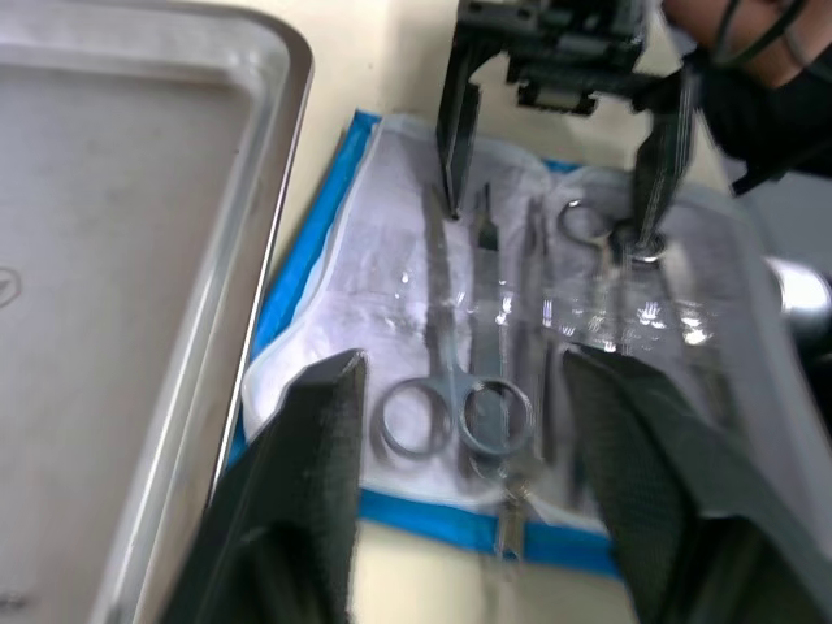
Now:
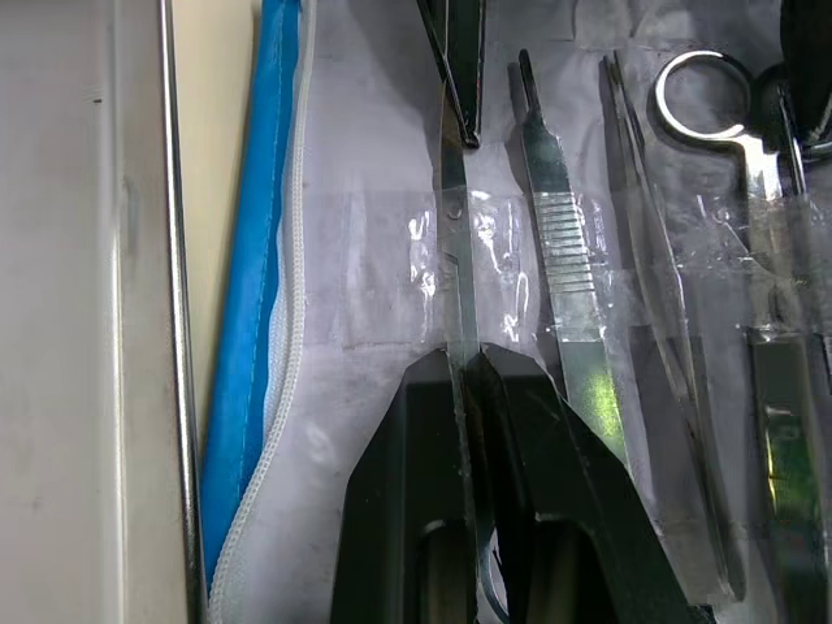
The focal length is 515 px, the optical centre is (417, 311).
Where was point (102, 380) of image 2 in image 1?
[190, 296]
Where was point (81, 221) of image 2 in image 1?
[203, 213]
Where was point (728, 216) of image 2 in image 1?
[580, 299]
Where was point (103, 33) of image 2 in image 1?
[249, 124]
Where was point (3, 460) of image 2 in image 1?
[108, 327]
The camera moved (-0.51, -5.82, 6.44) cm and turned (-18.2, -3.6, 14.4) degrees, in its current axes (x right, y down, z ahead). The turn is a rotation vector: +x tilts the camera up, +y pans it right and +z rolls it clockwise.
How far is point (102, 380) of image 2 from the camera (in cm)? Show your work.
Same point in image 1: (190, 296)
Lens distortion: small
Without the rotation = (190, 296) rotated by (18.2, 3.6, -14.4) degrees = (201, 185)
Disparity in y = 185 - 380 = -195 px
Pixels from centre = 185 - 311 = -126 px
Depth = (focal length * move down - pixels from centre * move ahead) / disparity = (515 * (-5.82) - (-126) * 6.44) / (-195) = (-2997.3 - (-811.44)) / (-195) = -2185.86 / (-195) = 11.2 cm
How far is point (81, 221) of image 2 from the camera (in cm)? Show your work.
Same point in image 1: (203, 213)
Lens distortion: small
Without the rotation = (203, 213) rotated by (18.2, 3.6, -14.4) degrees = (180, 93)
Disparity in y = 93 - 221 = -128 px
Pixels from centre = 93 - 311 = -218 px
Depth = (focal length * move down - pixels from centre * move ahead) / disparity = (515 * (-5.82) - (-218) * 6.44) / (-128) = (-2997.3 - (-1403.92)) / (-128) = -1593.38 / (-128) = 12.4 cm
